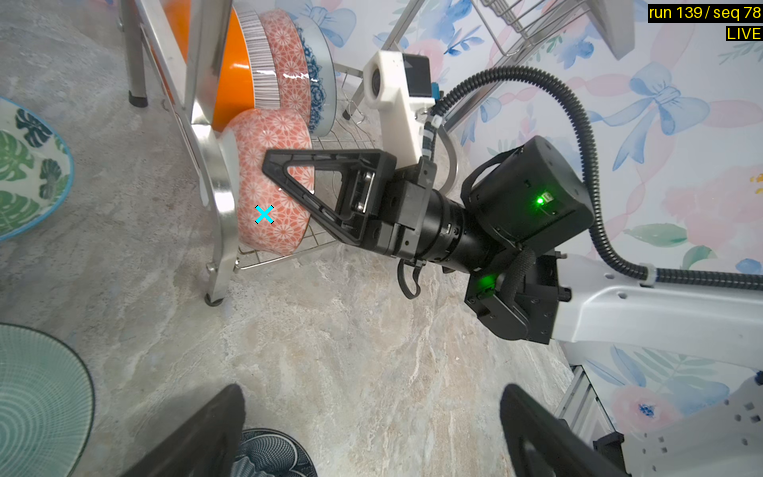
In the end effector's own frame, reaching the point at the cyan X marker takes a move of 3 inches left, 1 inch up and 5 inches forward.
